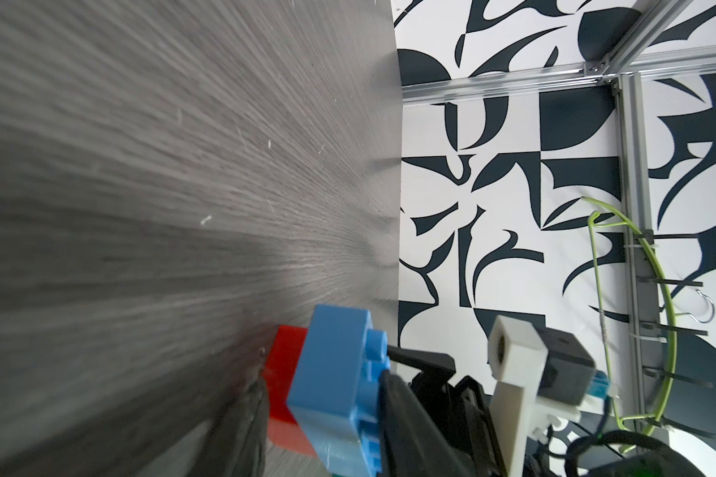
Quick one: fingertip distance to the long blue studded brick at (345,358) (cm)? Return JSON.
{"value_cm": 1.9}
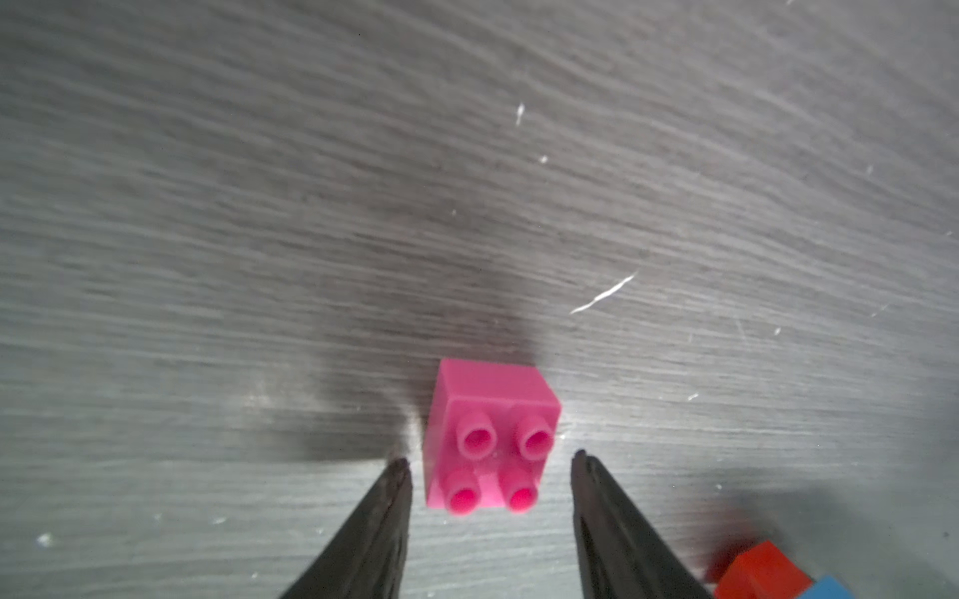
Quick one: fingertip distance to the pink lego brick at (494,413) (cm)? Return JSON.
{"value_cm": 2.2}
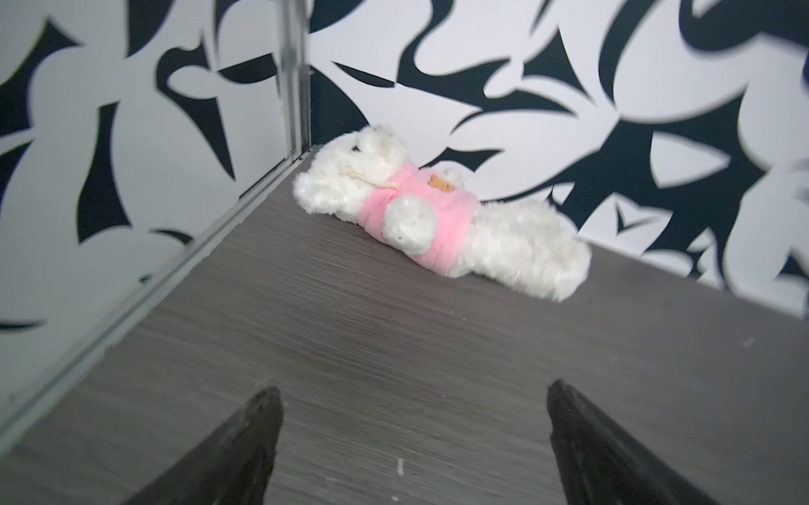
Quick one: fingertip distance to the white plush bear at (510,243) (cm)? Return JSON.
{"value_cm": 20.1}
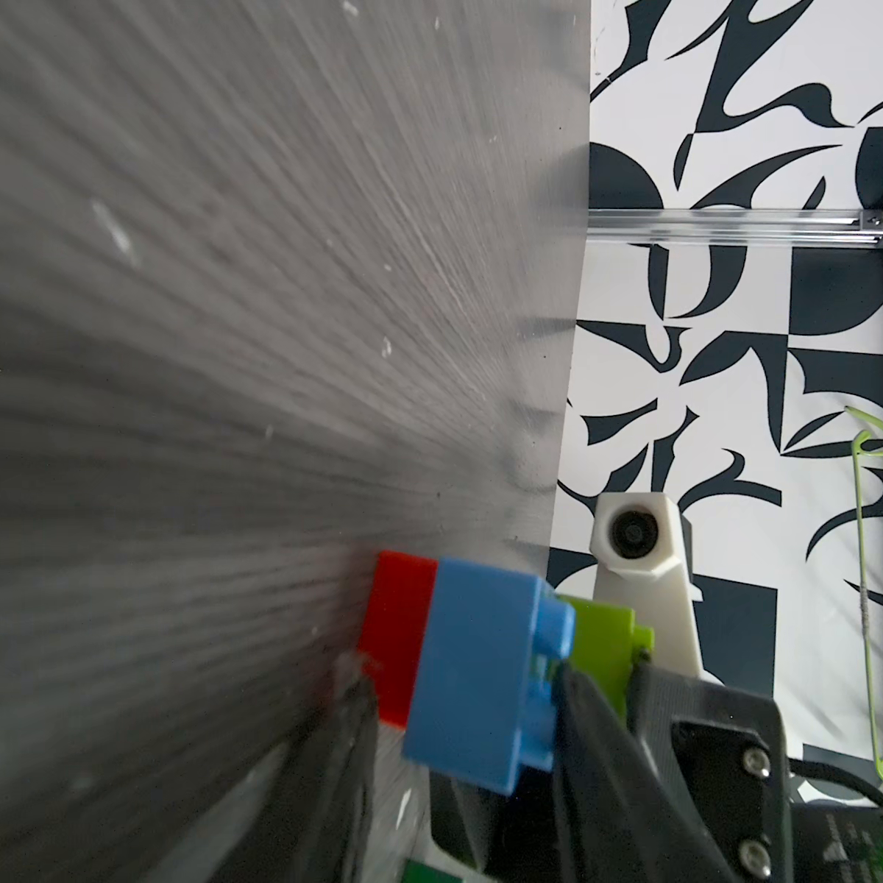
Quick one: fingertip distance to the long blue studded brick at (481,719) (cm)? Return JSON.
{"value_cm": 1.5}
